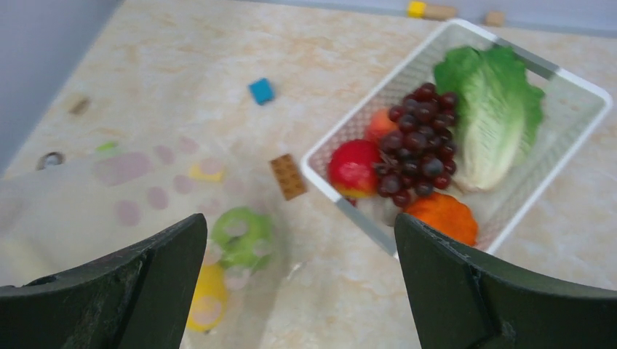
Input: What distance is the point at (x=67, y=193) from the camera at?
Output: 0.489 m
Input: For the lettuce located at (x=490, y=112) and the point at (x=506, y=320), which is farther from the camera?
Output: the lettuce located at (x=490, y=112)
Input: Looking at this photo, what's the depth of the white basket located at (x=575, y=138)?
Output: 0.336 m
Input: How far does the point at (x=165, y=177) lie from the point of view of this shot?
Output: 0.477 m
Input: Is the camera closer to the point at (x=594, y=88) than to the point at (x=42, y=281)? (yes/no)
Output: no
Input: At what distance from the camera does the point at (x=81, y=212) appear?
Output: 0.473 m
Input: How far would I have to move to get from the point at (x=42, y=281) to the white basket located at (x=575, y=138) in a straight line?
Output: 0.444 m
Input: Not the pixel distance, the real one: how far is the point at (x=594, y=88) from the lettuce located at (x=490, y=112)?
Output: 0.122 m
